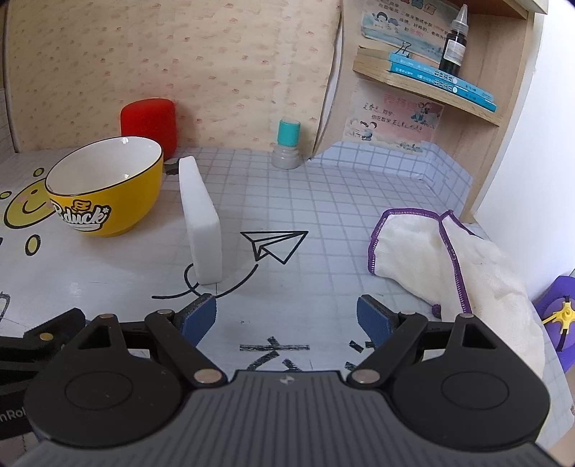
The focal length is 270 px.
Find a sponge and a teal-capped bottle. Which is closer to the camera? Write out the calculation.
Sponge: pixel (201, 219), depth ≈ 16.1 cm
Teal-capped bottle: pixel (286, 143), depth ≈ 33.1 cm
Compare the depths: 16.1 < 33.1
Closer: sponge
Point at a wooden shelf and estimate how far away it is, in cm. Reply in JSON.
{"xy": [426, 92], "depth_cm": 20.5}
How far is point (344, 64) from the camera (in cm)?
28.7
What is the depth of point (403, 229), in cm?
26.2
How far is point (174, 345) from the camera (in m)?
0.069
